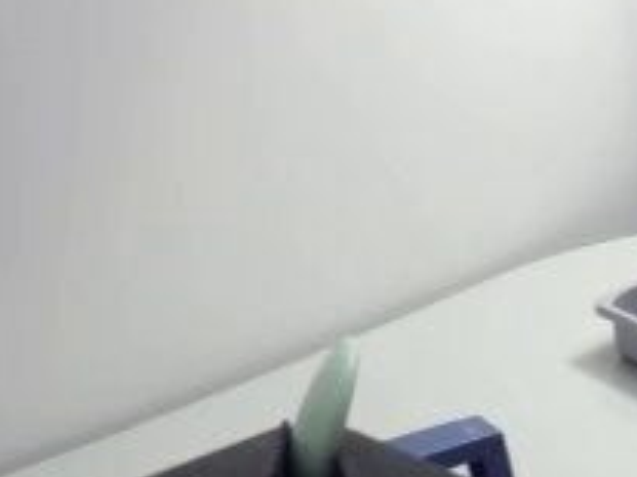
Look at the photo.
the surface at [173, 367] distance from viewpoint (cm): 74.0
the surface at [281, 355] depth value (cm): 79.6
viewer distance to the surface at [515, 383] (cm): 63.6
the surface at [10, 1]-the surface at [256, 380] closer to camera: surface at [10, 1]
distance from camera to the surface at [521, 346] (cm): 69.9
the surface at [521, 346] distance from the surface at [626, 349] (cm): 11.8
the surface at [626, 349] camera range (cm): 61.5
